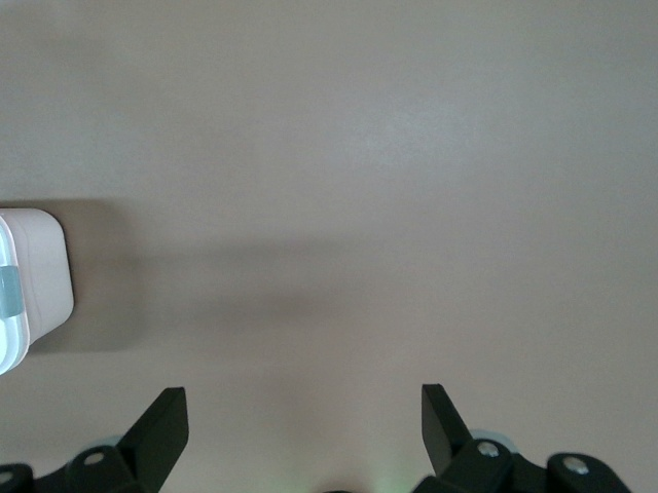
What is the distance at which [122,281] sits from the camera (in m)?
0.65

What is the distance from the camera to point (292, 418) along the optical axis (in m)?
0.68

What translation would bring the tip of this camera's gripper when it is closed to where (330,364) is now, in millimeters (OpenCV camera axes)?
(9, 134, 498)

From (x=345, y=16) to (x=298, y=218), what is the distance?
301mm

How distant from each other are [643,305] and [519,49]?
441mm

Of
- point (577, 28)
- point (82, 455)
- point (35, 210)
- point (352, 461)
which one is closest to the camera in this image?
point (82, 455)

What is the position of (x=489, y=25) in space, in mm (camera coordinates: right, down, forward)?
(227, -320, 564)

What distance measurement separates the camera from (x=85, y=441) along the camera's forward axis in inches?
27.87

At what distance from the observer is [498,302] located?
632 millimetres

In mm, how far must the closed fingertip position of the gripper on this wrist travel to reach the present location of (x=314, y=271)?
474

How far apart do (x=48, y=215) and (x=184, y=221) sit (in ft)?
0.69

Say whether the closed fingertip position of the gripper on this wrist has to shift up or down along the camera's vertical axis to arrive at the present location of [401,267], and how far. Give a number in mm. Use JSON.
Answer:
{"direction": "up", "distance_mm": 29}

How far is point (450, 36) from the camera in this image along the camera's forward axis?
22.40 inches

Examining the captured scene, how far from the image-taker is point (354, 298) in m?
0.64

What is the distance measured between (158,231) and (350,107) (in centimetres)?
35.9

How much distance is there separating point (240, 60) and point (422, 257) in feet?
1.33

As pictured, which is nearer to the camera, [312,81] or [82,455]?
[82,455]

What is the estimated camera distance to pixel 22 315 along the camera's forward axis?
519 mm

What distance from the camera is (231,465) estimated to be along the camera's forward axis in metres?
0.70

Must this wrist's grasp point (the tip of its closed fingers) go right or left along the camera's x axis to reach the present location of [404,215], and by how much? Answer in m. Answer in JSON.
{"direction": "right", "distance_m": 0.124}

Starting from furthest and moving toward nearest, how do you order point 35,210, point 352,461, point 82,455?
point 352,461, point 35,210, point 82,455

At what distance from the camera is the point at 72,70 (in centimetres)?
59.8

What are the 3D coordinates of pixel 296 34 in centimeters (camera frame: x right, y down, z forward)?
(-5.1, -31.2, 57.7)

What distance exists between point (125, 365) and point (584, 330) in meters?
0.76

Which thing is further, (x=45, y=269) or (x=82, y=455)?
(x=45, y=269)

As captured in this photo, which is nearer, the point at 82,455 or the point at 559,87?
the point at 82,455

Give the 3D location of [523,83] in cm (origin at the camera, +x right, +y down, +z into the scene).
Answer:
(28.1, -24.0, 57.5)
